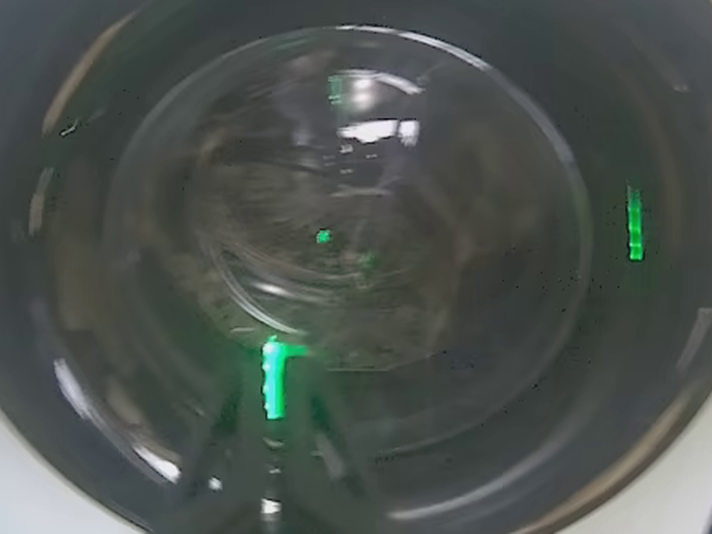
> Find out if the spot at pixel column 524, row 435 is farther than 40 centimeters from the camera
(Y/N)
Y
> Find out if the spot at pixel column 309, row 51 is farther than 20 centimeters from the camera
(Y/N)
Y
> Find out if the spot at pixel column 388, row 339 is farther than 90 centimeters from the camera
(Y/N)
N
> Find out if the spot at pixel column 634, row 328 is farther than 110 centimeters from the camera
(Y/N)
N
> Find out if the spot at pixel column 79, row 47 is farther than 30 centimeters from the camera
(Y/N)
Y
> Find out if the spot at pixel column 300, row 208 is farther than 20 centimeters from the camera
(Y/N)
Y
